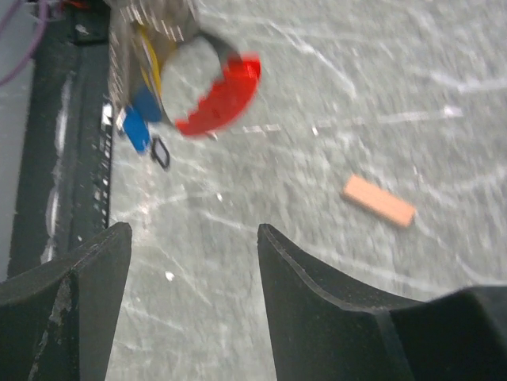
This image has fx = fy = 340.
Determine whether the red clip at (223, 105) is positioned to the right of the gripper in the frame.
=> yep
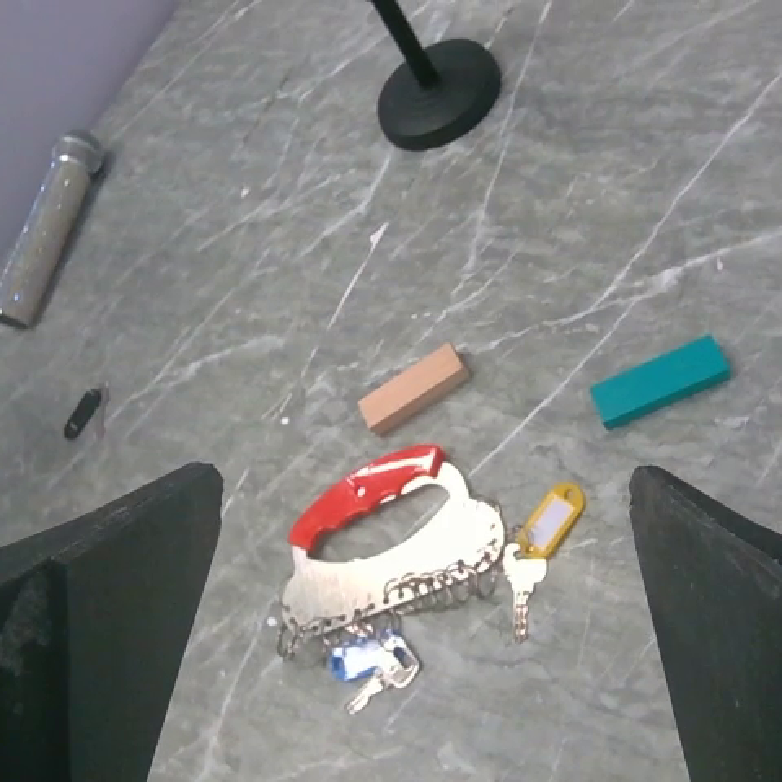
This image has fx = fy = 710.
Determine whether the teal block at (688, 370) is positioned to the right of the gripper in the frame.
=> yep
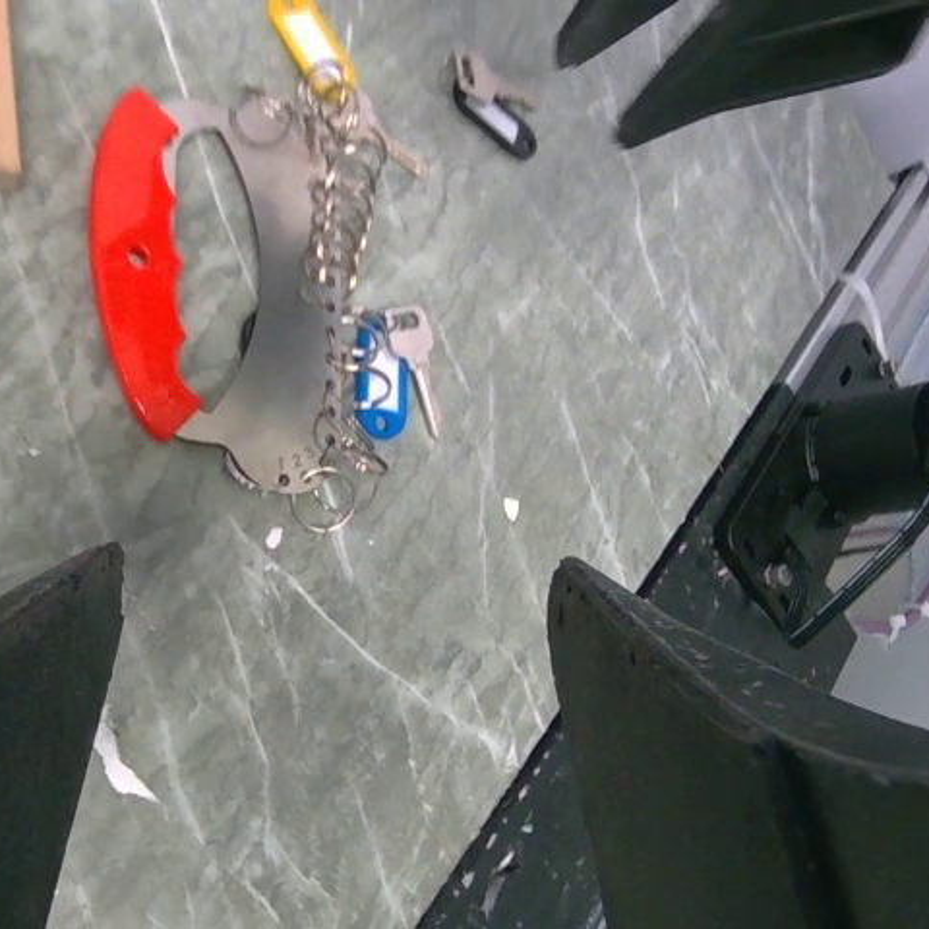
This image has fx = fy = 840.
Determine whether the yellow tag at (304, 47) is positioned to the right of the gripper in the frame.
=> nope
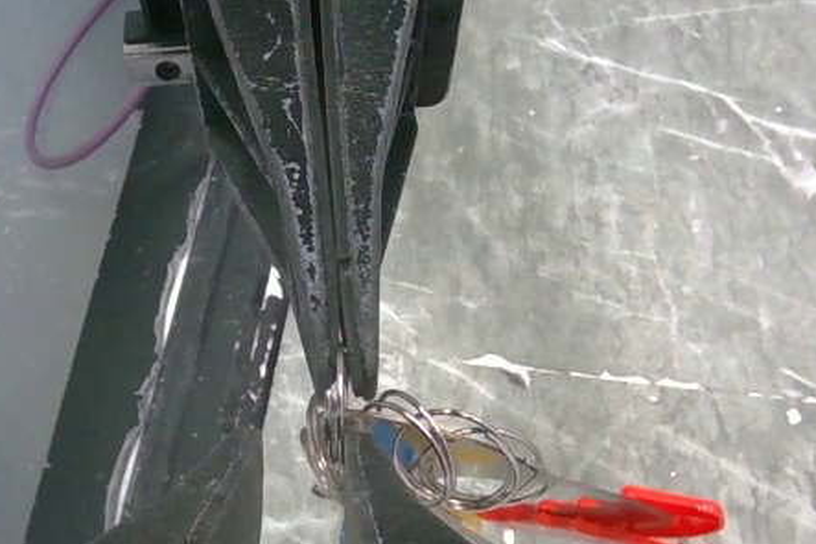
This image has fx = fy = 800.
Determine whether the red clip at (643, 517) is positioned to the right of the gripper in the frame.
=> yep
